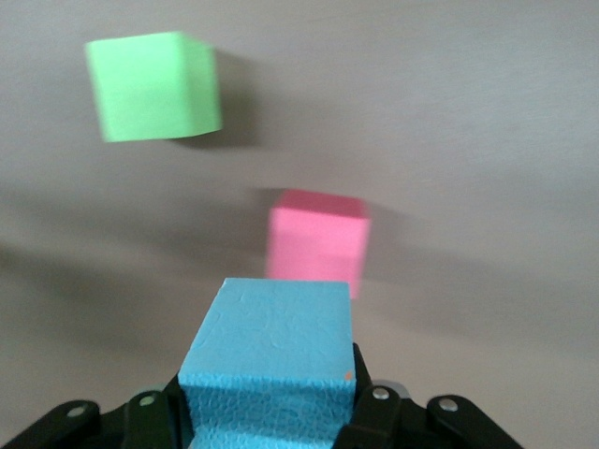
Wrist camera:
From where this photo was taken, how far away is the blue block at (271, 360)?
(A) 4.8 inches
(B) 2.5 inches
(A)
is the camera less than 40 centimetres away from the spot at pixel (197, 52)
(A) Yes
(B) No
(A)
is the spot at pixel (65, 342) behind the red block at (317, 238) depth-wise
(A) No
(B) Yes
(B)
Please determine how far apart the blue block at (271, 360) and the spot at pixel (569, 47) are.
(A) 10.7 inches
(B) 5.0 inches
(A)
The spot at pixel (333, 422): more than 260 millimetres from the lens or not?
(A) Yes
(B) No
(B)
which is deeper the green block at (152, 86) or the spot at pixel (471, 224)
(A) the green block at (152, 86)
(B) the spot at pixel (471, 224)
(B)
